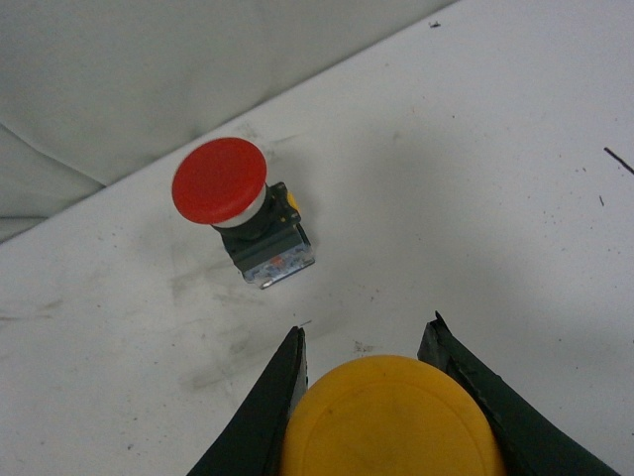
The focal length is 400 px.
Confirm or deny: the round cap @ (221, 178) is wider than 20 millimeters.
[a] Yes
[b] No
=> [a]
